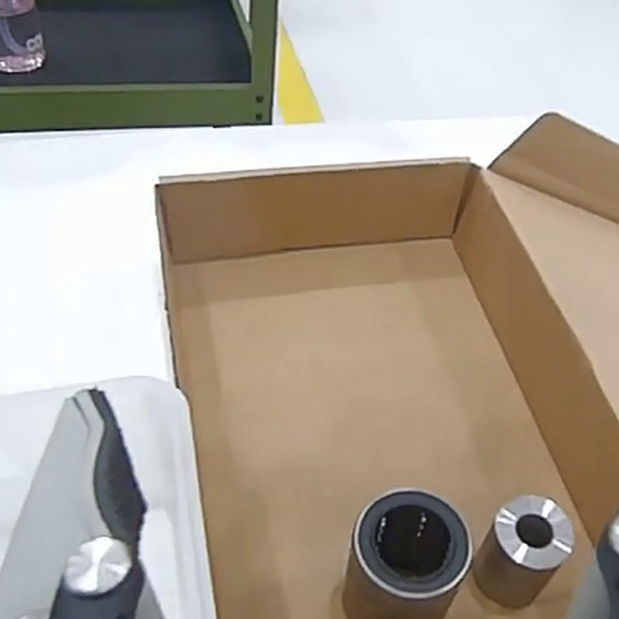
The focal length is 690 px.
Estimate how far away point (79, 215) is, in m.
0.491
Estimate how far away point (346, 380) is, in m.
0.427
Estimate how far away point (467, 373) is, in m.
0.441
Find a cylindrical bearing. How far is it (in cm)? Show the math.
Position in the image: (395, 546)
Opposite edges: (350, 544), (453, 595)
Size in the image = √((453 - 350)² + (595 - 544)²) = 115 px
Actual size ≈ 4.8 cm
Distance from the camera = focal length · actual size / size in the image = 690 · 4.8 / 115 = 28.8 cm
